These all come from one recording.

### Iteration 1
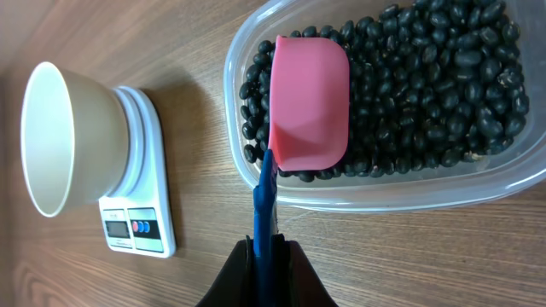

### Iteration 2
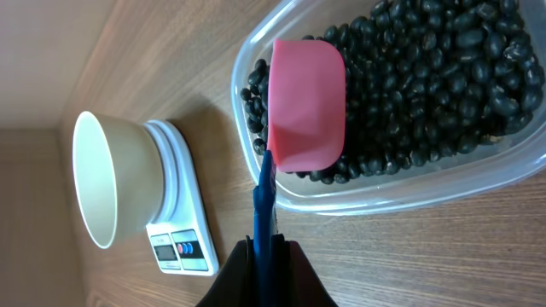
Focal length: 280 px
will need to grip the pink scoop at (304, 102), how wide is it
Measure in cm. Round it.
around 4 centimeters

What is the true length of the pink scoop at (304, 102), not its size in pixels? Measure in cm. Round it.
around 6 centimeters

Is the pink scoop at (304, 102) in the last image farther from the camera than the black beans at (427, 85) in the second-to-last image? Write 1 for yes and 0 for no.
0

